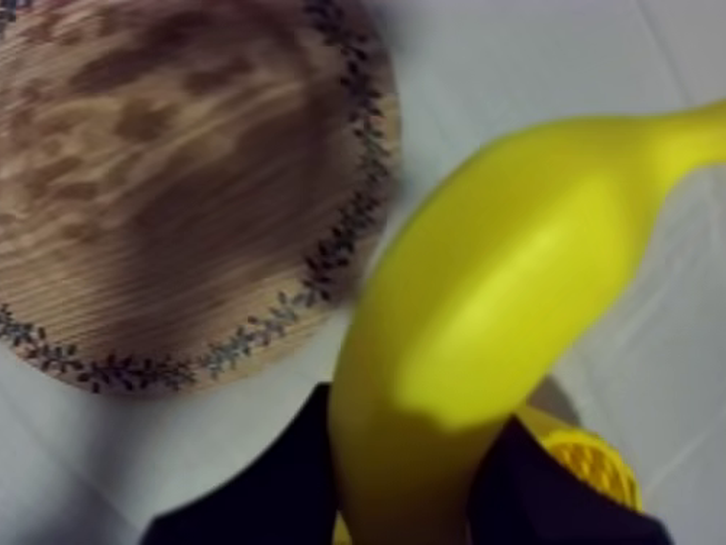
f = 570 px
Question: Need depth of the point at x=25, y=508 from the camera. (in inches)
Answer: 12.8 in

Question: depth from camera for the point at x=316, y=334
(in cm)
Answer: 35.5 cm

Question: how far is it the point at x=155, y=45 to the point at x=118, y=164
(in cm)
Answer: 7.3 cm

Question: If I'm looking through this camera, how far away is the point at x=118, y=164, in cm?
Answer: 30.7 cm

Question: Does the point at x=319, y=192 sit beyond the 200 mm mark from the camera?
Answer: yes

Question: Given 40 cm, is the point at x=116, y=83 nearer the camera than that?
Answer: yes

